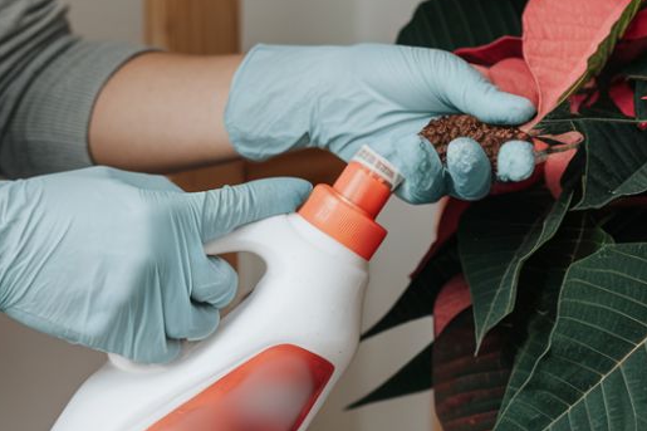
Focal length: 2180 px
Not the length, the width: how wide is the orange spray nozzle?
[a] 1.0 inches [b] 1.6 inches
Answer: [b] 1.6 inches
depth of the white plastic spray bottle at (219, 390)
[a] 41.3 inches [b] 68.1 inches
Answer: [a] 41.3 inches
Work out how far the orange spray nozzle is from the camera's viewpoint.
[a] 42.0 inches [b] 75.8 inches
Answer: [a] 42.0 inches
